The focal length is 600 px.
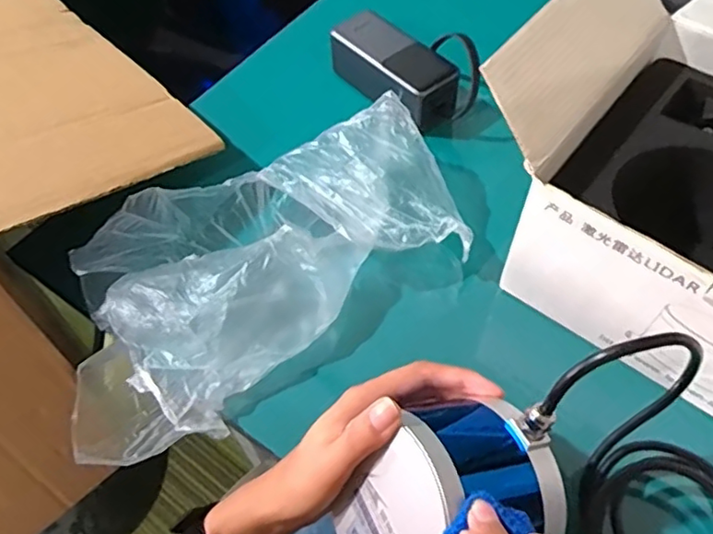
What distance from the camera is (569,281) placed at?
0.408 m

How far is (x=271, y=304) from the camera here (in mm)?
448

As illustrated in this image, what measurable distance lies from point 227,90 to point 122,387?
1.170 feet

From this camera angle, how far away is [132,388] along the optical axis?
1.304 ft

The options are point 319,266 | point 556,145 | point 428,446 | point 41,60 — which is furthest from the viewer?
point 41,60

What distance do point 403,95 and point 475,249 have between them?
15.5 centimetres

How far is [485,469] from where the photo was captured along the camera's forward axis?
31.3 centimetres

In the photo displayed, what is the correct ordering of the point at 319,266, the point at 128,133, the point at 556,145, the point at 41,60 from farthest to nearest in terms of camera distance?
the point at 41,60 > the point at 128,133 > the point at 319,266 > the point at 556,145

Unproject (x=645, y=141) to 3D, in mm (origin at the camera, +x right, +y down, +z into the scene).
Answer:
(201, -88, 419)

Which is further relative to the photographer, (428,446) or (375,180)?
(375,180)

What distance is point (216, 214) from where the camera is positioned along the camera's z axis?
47.6cm

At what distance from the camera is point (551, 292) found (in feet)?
1.402

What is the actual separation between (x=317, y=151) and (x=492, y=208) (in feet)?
0.516

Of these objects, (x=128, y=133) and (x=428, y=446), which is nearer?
(x=428, y=446)

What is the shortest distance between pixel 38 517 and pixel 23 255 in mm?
217

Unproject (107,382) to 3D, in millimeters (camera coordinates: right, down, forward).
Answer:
(-163, 76, 393)

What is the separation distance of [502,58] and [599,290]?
16.2 cm

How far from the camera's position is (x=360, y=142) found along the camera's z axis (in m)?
0.475

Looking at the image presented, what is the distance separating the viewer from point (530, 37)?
1.253ft

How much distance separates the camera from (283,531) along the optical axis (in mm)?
345

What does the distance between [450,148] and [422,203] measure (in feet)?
0.433

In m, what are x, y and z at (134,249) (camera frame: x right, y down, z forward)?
(-0.161, -0.012, 0.435)

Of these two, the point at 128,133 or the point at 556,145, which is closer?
the point at 556,145
